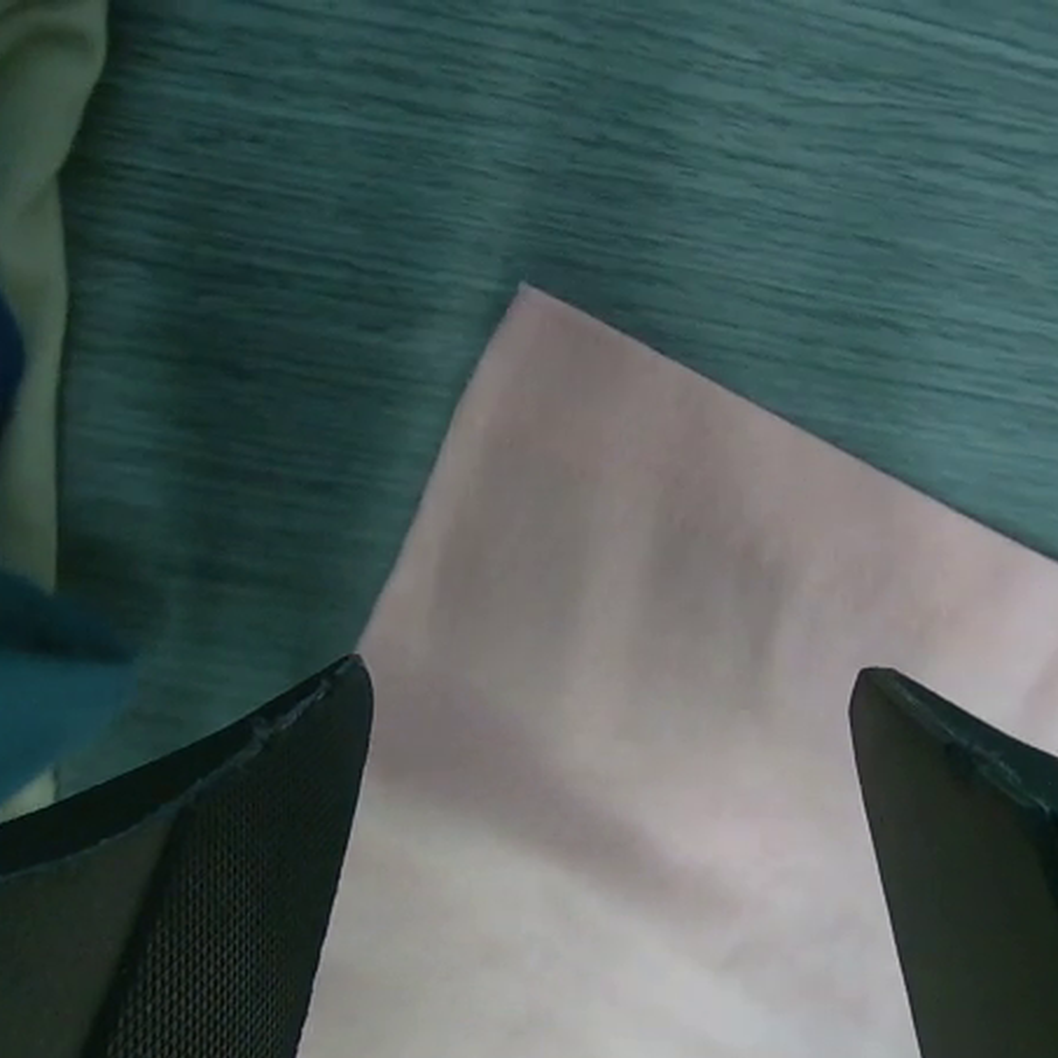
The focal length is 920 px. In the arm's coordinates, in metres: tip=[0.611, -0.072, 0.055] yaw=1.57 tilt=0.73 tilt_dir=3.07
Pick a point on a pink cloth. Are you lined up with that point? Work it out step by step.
Pink cloth: pixel (615, 912)
Spot straight below the gripper: (611, 637)
Gap right in the picture: about 0.000 m
Gap up in the picture: about -0.059 m
Picture right, in the arm's axes = (cos(yaw), sin(yaw)) = (cos(1.57), sin(1.57)) = (0.001, 1.000)
Picture up, in the arm's axes = (-sin(yaw), cos(yaw)) = (-1.000, 0.001)
Move = gap right * picture right + gap up * picture up = 0.000 * (0.001, 1.000) + (-0.059) * (-1.000, 0.001) = (0.059, 0.000) m
Goal = tip + move = (0.611, -0.072) + (0.059, 0.000) = (0.670, -0.072) m
Length of the move = sqrt(0.059^2 + 0.000^2) = 0.059 m
Lined up (within 0.02 m)? 0.059 >= 0.02, so no
